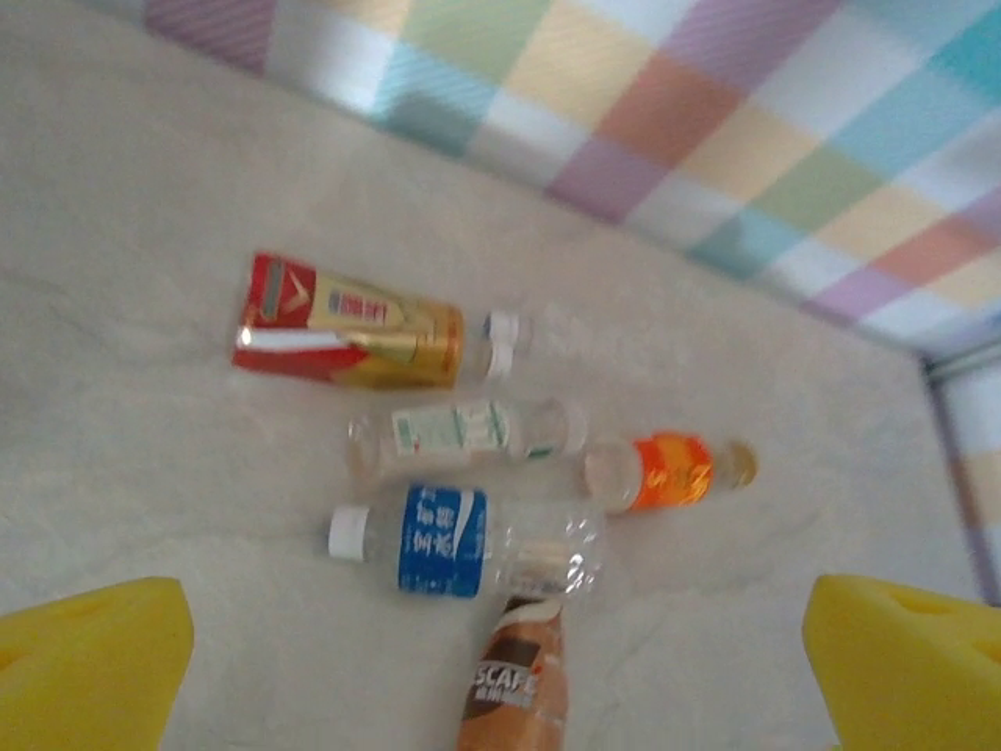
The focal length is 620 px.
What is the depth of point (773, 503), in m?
0.56
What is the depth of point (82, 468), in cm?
33.1
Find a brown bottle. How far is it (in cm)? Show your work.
Position in the image: (516, 700)
Edges: (475, 673), (564, 680)
Size in pixels = sqrt((564 - 475)**2 + (680 - 673)**2) = 89 px
True size ~ 5.1 cm
Distance = focal length * true size / size in pixels = 620 * 5.1 / 89 = 35.5 cm
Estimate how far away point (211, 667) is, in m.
0.32
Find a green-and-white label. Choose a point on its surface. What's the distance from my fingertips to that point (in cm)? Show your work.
Where the fingertips would meet: pixel (496, 610), depth ~ 9.3 cm
Green-and-white label: pixel (471, 426), depth ~ 38.2 cm
Forward = object depth - fingertip depth = 38.2 - 9.3 = 28.9 cm
Right of the fingertips ~ -1.3 cm
Down from the fingertips ~ -0.5 cm
Straight-line distance = sqrt(forward**2 + right**2 + down**2) = sqrt(28.9**2 + (-1.3)**2 + (-0.5)**2) = 28.9 cm
